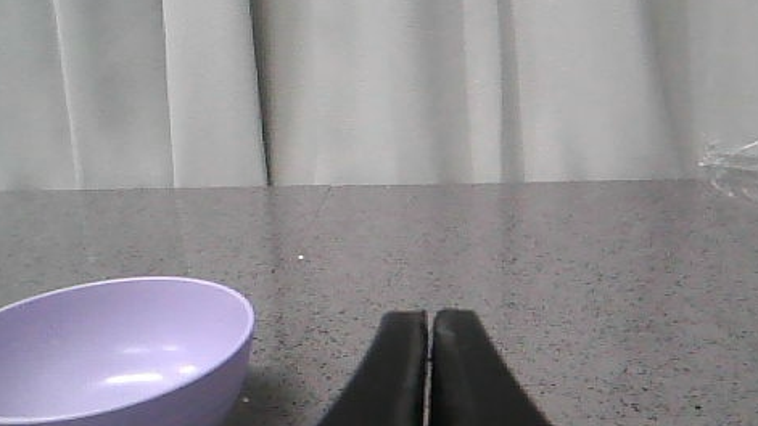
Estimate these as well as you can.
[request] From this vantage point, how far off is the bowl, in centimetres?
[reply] 38.4 centimeters
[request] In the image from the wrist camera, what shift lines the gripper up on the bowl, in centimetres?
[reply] Left 16.4 centimeters, then down 16.4 centimeters
